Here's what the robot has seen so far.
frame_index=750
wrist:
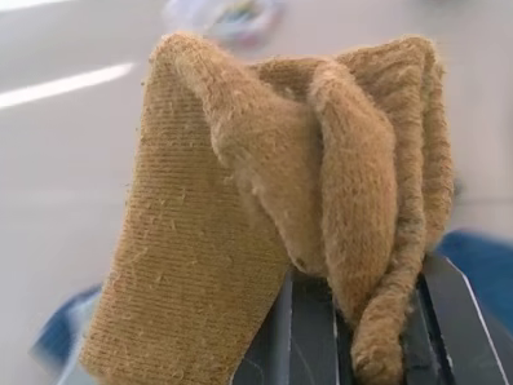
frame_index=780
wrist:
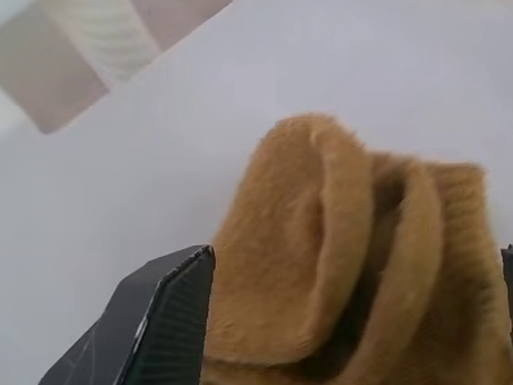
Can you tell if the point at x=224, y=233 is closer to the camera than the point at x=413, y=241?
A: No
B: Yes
A
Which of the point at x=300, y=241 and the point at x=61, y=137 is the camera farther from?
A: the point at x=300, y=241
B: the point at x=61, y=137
B
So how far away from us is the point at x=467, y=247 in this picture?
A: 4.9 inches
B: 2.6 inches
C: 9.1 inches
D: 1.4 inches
A
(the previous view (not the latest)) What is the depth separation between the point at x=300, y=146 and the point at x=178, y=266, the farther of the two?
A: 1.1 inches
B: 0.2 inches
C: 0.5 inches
A
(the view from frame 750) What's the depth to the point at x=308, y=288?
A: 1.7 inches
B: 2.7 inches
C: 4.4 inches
B
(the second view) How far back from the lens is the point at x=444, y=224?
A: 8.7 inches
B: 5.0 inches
B
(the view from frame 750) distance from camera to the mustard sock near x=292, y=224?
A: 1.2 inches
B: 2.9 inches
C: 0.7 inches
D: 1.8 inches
B
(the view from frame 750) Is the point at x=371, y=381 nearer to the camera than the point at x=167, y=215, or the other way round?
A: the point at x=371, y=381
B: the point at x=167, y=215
A
